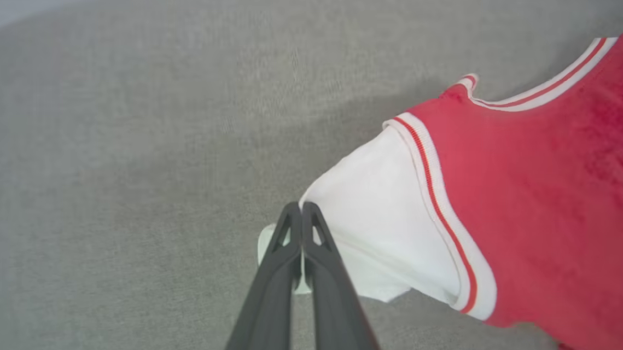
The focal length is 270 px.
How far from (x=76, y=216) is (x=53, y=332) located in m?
0.095

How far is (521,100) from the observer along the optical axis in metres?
0.221

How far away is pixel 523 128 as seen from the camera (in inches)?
7.90

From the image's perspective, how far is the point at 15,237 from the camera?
20.9 centimetres

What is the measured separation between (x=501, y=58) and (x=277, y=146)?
209 mm

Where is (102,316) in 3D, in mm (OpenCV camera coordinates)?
(-162, 110, 200)

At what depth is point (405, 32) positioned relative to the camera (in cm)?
22.8

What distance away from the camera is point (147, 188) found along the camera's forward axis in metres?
0.206

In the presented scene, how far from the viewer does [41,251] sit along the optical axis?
0.206m

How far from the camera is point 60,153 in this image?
0.696ft

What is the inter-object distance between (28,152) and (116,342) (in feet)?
0.579

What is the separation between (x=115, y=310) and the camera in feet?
0.656

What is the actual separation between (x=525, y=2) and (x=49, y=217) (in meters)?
0.464

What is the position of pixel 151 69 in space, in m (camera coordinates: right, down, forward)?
(-0.137, -0.091, 0.219)

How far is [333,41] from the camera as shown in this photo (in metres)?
0.225

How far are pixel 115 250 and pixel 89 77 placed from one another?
15.1 centimetres

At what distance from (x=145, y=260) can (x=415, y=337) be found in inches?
8.47

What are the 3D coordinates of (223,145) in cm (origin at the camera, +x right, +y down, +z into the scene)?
(-7.0, -2.4, 21.1)
